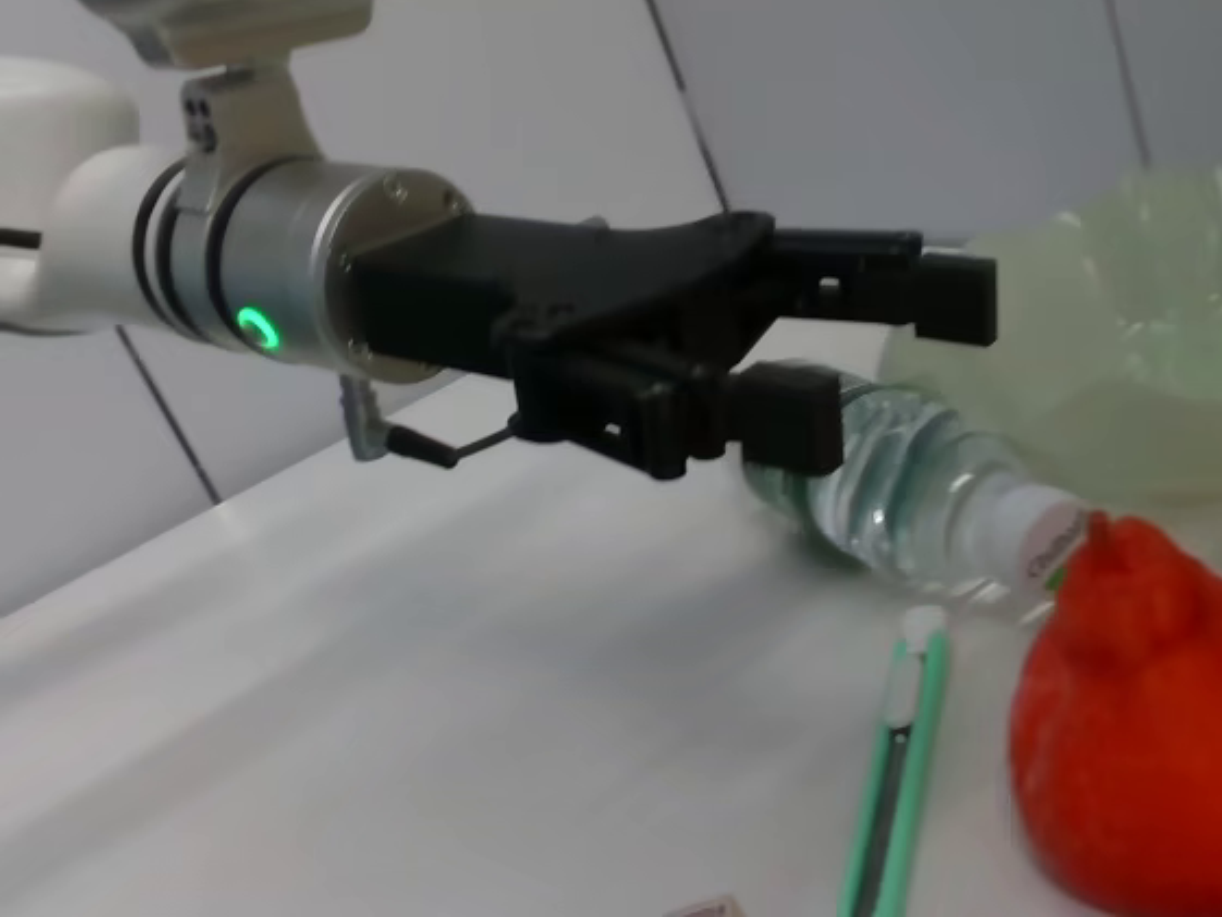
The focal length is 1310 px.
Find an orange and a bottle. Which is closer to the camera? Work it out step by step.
Orange: at (1190, 732), depth ≈ 27.0 cm
Bottle: at (926, 493), depth ≈ 41.7 cm
Compare the depths: 27.0 < 41.7
Closer to the camera: orange
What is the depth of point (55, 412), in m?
0.795
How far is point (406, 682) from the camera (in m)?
0.519
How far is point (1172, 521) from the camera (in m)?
0.428
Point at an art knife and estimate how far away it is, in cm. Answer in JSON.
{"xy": [898, 752], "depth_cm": 36.8}
